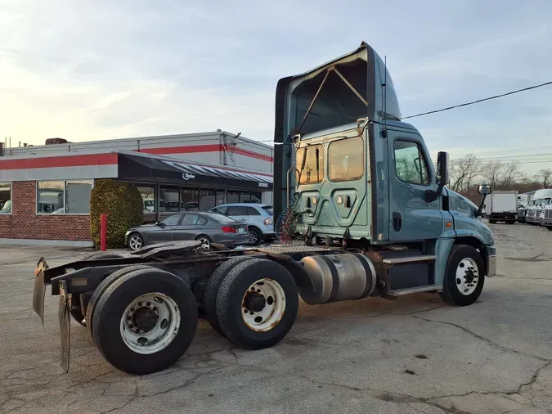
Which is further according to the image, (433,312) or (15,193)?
(15,193)

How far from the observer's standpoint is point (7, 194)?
1936 centimetres

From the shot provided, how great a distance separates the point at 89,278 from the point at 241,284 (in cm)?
149

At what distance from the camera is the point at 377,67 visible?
6.00 m

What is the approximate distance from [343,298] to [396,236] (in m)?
1.19

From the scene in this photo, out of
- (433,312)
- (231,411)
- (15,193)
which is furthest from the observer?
(15,193)

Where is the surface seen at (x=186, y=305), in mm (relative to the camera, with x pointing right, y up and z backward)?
(-872, -964, -4332)

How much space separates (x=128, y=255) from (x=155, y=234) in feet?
31.9

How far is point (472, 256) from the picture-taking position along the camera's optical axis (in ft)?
22.5

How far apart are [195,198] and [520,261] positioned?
14.9 m

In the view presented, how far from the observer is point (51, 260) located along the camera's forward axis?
12.8 meters

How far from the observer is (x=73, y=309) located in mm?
4836

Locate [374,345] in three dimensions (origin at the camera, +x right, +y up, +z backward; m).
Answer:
(1.13, -1.58, -5.04)

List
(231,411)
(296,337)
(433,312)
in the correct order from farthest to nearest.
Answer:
1. (433,312)
2. (296,337)
3. (231,411)

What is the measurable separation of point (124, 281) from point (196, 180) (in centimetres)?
1573

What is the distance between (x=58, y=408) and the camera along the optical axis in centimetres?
345

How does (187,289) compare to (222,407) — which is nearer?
(222,407)

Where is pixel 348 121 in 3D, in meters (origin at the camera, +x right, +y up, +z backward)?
(1.22, 1.43, -7.43)

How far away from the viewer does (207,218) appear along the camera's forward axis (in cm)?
1402

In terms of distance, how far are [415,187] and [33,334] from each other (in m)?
5.40

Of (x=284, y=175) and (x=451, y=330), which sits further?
(x=284, y=175)

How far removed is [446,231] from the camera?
21.9ft

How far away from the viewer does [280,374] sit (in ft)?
13.7
